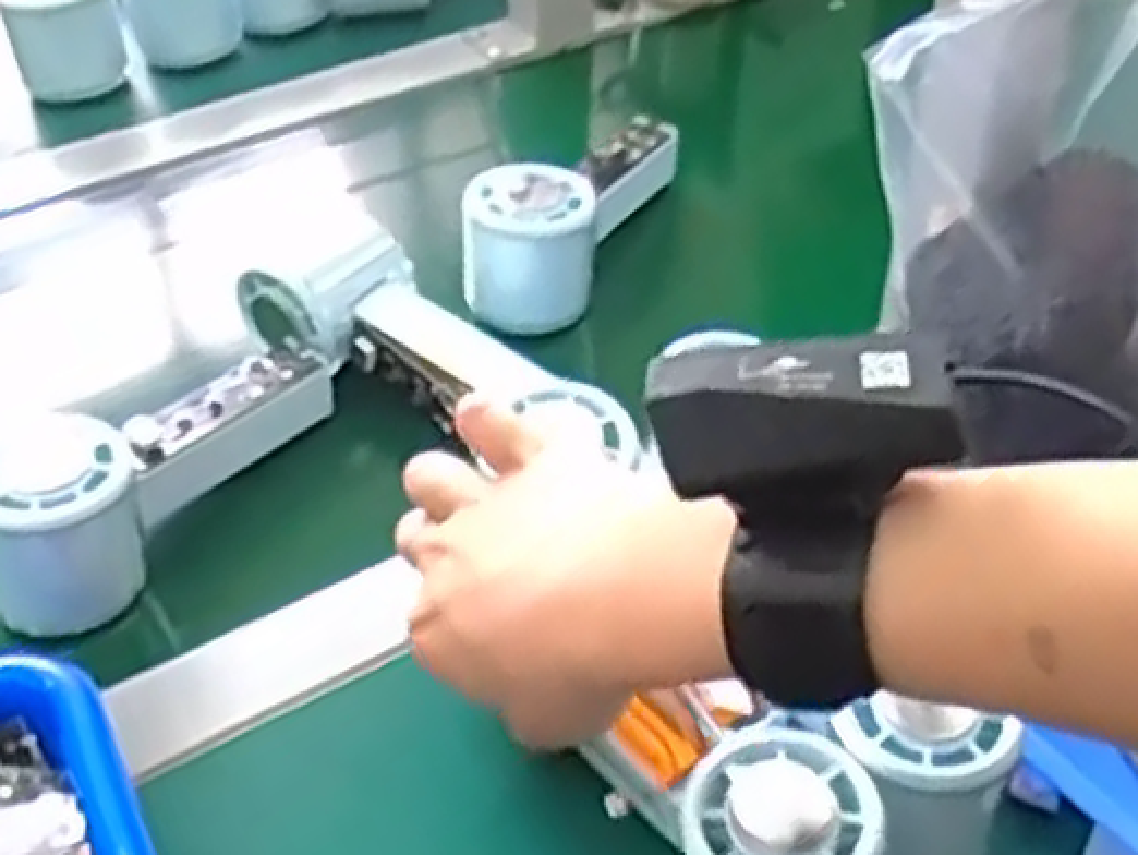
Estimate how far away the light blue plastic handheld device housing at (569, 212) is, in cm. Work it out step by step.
Edges: (476, 319), (675, 128)
Physical span ~ 13.2 cm
Span in pixels = sqrt((675 - 476)**2 + (319 - 128)**2) = 276 px
Focal length ~ 1420 px
Distance from the camera = focal length * physical span / span in pixels = 1420 * 13.2 / 276 = 67.9 cm
